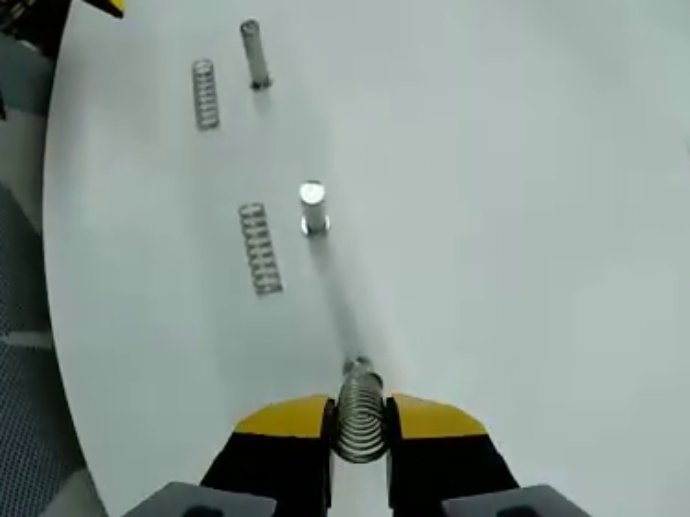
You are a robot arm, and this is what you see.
### Need depth of the spring @ [365, 416] from the camera. In centimetres, please. Roughly is fine. Don't use digits.
Twelve centimetres

### What's the range from the camera to the point at [460, 162], in centimetres? Roughly is fine. Don't use digits.
Twenty-five centimetres

### For this image, determine the depth of the point at [670, 252]. In centimetres, please. Roughly is fine. Don't use digits.
Twenty-five centimetres

